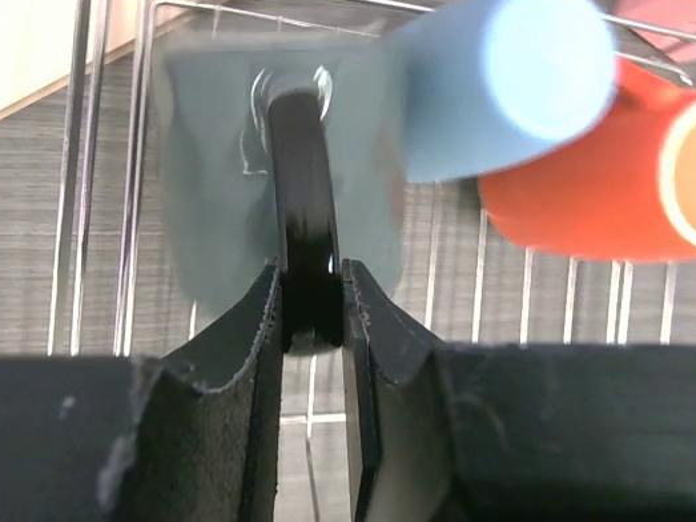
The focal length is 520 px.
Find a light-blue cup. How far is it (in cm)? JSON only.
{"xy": [510, 65], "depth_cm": 16.3}
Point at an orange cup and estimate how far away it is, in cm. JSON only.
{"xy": [655, 188], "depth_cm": 18.4}
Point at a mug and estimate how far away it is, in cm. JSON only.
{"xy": [220, 223], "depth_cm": 16.0}
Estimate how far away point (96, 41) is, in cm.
24.2
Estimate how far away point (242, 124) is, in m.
0.163
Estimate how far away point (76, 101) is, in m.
0.246
